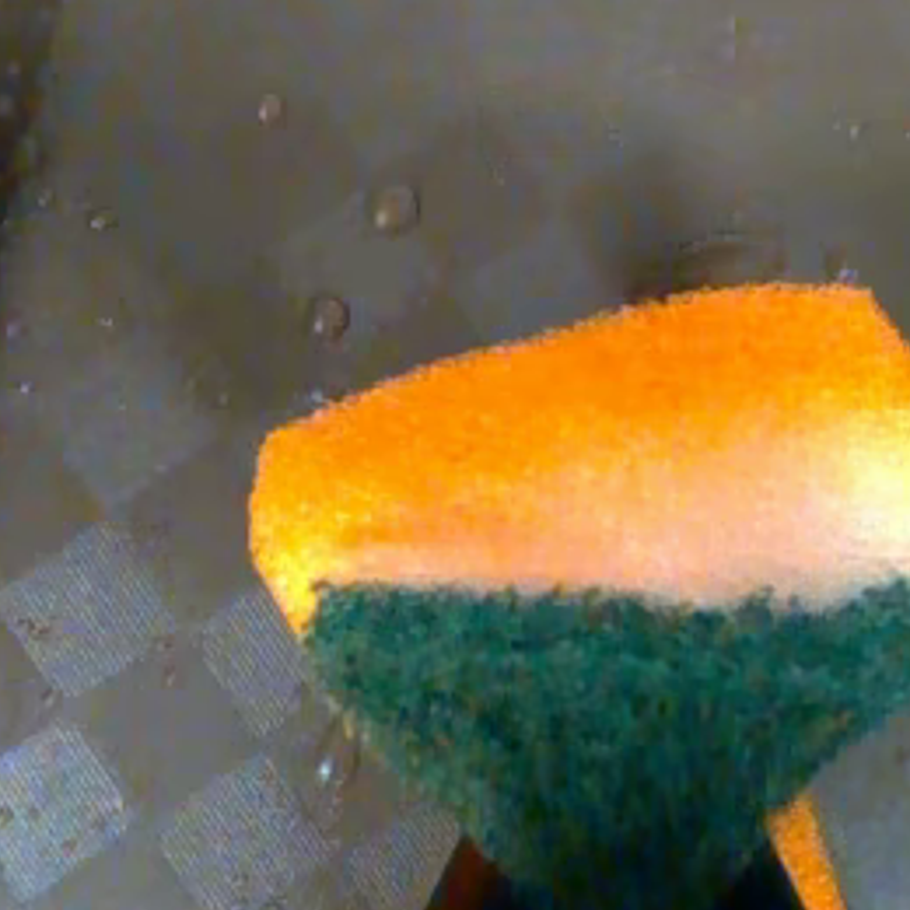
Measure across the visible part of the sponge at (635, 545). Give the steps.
Actual size ≈ 3.7 cm
Opposite edges: (574, 328), (731, 884)
Size in pixels = √((731 - 574)² + (884 - 328)²) = 578 px
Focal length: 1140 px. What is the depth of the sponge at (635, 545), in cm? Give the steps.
Depth = focal length × actual size / size in pixels = 1140 × 3.7 / 578 = 7.3 cm
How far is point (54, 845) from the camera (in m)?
0.10
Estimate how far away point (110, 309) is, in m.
0.11
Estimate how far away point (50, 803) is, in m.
0.10
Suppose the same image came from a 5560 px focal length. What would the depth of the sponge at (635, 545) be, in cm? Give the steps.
Depth = focal length × actual size / size in pixels = 5560 × 3.7 / 578 = 35.6 cm
